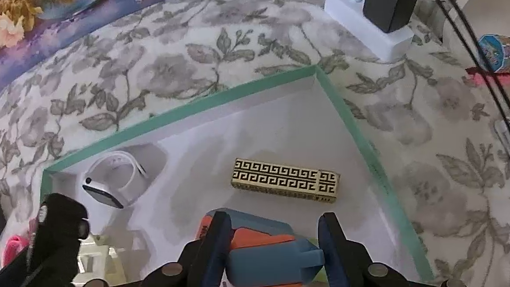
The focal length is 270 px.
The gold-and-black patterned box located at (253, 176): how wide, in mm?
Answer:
22 mm
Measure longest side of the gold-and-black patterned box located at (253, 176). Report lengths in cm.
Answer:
7.9 cm
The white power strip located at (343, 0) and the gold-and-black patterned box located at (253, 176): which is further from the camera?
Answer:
the white power strip
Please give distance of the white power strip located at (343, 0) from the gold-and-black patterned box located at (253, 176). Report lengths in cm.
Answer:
23.5 cm
